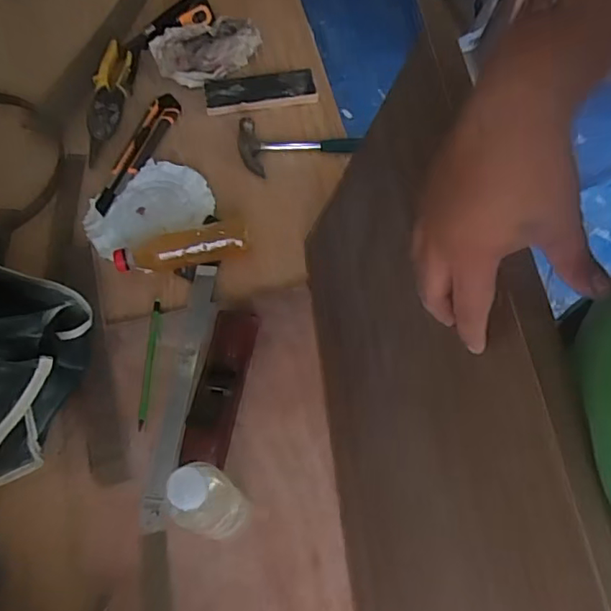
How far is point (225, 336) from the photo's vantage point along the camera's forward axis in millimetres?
682

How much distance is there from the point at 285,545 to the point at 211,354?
22.8cm

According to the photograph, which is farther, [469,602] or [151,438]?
[151,438]

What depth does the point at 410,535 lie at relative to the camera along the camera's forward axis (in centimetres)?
45.9

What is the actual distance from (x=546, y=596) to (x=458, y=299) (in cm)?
17.9

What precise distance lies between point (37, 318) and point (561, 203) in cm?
48.0

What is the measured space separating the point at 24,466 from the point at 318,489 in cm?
33.8

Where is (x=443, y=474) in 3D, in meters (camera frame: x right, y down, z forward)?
(0.109, 0.132, 0.441)

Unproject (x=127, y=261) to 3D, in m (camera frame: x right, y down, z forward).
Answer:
(-0.234, -0.058, 0.739)

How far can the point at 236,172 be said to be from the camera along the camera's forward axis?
32.59 inches

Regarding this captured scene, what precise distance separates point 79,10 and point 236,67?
1.396 ft

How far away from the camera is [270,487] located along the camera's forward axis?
0.623 m

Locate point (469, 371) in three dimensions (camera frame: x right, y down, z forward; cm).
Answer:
(11.8, 4.7, 40.5)

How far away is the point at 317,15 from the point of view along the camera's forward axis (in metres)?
1.788

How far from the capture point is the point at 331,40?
178.8 cm

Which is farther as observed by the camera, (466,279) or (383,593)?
(383,593)

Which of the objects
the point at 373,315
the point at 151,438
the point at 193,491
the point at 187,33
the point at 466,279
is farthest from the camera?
the point at 187,33

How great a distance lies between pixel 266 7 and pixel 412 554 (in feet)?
3.534

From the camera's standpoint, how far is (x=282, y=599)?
22.93 inches

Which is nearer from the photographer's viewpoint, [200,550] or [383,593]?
[383,593]

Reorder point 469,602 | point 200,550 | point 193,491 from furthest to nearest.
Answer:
point 200,550, point 193,491, point 469,602

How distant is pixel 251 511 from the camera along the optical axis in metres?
0.612

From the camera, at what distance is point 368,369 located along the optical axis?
1.737 feet
